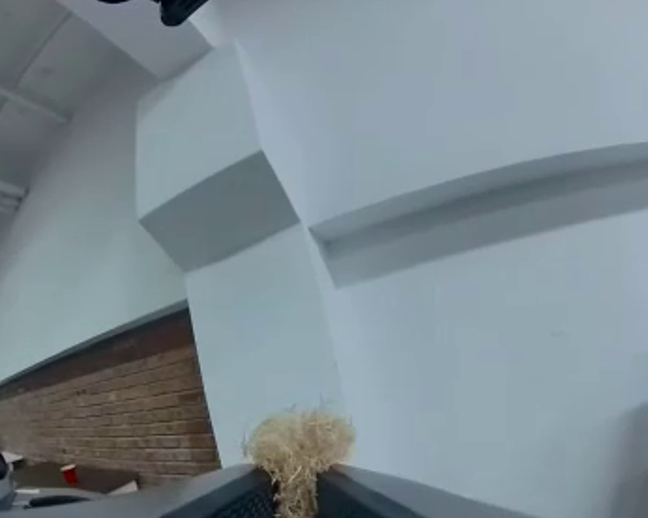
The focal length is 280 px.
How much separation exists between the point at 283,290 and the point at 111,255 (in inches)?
32.44

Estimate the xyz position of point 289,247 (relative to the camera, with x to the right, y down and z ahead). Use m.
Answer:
(-0.086, -0.029, 0.713)

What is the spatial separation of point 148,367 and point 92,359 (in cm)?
42.0

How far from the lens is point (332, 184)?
748 millimetres

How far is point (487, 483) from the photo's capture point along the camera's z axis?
577 millimetres

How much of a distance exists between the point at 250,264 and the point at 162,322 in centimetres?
55.9

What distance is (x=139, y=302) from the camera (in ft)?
2.913

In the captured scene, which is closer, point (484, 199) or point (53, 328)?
point (484, 199)

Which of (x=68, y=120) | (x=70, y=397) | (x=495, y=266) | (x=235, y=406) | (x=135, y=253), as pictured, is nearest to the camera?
(x=235, y=406)

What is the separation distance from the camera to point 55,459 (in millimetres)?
996

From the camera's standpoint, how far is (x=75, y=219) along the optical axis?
1122 mm

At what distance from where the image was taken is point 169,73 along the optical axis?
81.5 cm

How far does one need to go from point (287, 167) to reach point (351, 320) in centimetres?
45.5

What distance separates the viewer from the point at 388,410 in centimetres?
70.8

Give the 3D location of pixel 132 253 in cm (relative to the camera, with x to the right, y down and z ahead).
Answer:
(-72.4, -4.9, 95.0)

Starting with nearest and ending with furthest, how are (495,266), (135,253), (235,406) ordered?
(235,406) → (495,266) → (135,253)

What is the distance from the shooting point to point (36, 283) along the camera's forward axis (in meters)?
1.134

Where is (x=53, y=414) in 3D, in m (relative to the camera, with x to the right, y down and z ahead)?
(-1.623, 0.842, 1.076)

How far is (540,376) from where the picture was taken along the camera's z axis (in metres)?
0.629

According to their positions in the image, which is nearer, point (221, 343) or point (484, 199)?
point (221, 343)

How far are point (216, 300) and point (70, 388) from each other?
1.245 m

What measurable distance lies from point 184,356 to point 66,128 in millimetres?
1770

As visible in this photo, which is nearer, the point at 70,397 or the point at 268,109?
the point at 268,109
